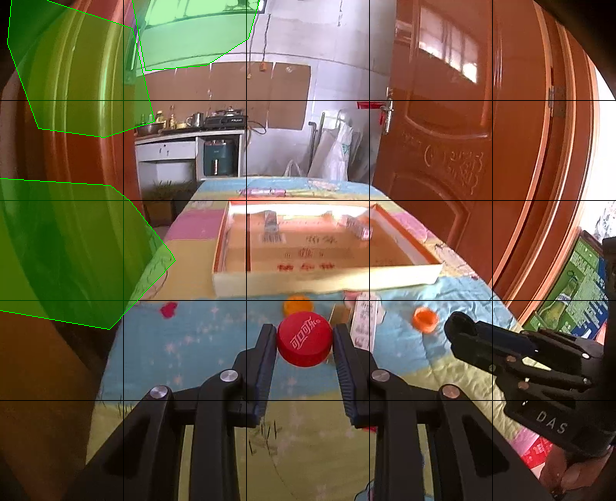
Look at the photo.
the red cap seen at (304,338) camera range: 11.7 cm
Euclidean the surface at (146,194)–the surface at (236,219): 174.6 cm
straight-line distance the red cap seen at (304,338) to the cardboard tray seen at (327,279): 15.0 cm
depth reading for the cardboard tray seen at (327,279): 26.2 cm
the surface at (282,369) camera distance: 18.8 cm
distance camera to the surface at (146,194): 155.9 cm
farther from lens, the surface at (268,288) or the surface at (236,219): The surface at (236,219)
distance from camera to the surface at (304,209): 44.3 cm
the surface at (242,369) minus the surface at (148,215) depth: -150.5 cm
